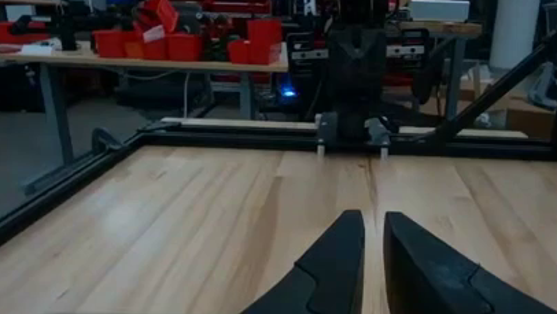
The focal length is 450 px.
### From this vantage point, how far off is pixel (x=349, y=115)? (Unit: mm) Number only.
749

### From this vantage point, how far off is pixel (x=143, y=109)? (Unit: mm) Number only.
3385

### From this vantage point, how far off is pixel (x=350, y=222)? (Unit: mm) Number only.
96

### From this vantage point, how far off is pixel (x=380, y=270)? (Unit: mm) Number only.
428

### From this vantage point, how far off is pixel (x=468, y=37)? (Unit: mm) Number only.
2224

